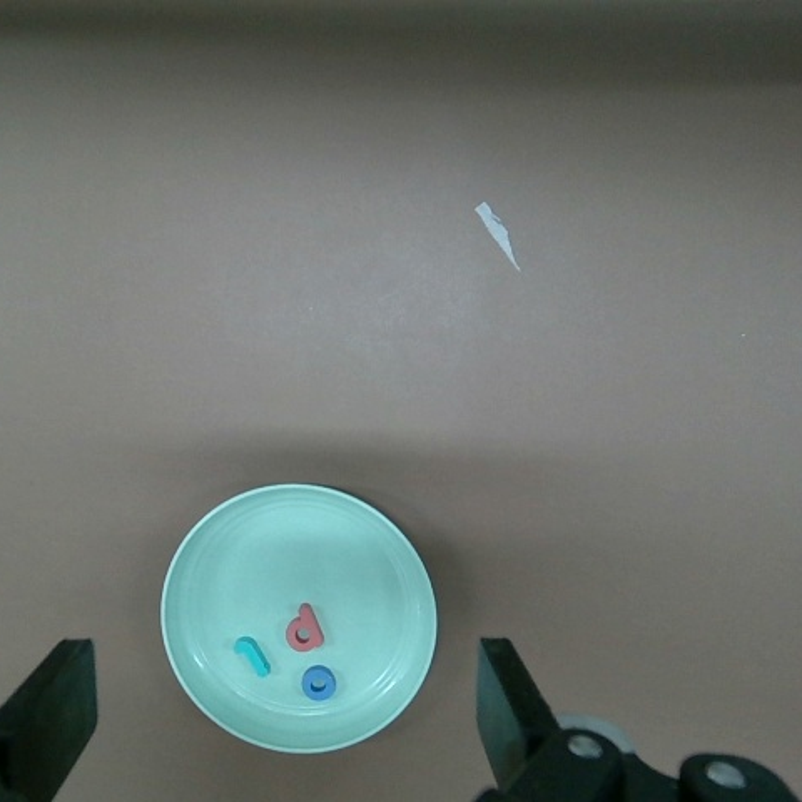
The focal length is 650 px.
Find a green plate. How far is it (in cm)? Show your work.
Pixel: (284, 547)
Edge pixels: (162, 619), (435, 619)
Span in pixels = 435 - 162 = 273 px
True span: about 19.6 cm
Depth = focal length * true span / span in pixels = 650 * 19.6 / 273 = 46.7 cm
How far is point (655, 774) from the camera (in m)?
0.105
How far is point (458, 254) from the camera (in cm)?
45.7
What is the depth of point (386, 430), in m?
0.471
